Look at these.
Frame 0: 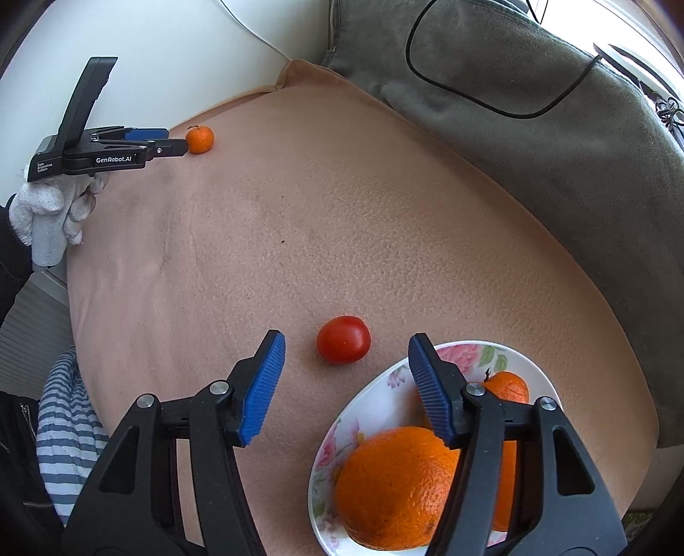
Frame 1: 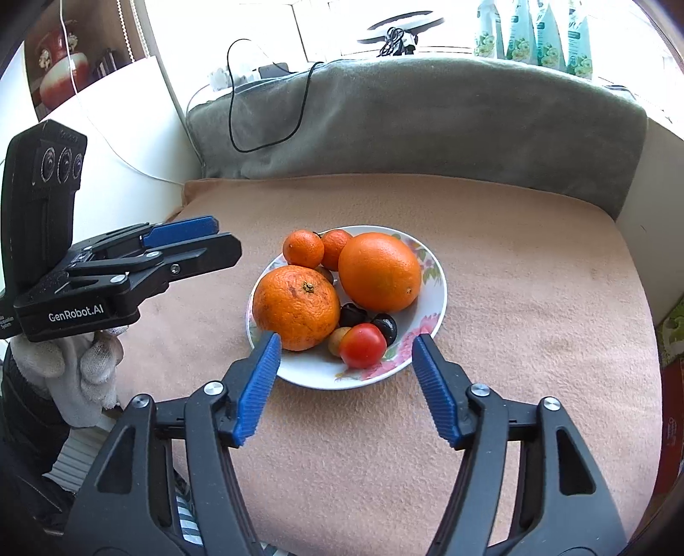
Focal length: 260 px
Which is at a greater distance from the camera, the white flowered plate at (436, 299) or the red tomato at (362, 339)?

The white flowered plate

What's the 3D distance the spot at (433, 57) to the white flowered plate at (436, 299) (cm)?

~29.0 centimetres

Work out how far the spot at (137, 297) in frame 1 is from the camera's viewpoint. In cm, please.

~8.7 centimetres

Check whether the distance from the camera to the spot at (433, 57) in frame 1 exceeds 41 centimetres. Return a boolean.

False

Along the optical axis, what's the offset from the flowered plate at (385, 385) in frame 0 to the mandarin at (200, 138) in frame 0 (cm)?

~11.7 centimetres

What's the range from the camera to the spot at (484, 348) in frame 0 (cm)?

~14.6 centimetres

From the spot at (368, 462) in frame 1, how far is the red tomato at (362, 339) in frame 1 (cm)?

~9.1 centimetres

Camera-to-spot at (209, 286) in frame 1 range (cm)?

~31.8 centimetres

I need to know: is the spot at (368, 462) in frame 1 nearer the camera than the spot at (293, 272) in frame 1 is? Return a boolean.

True

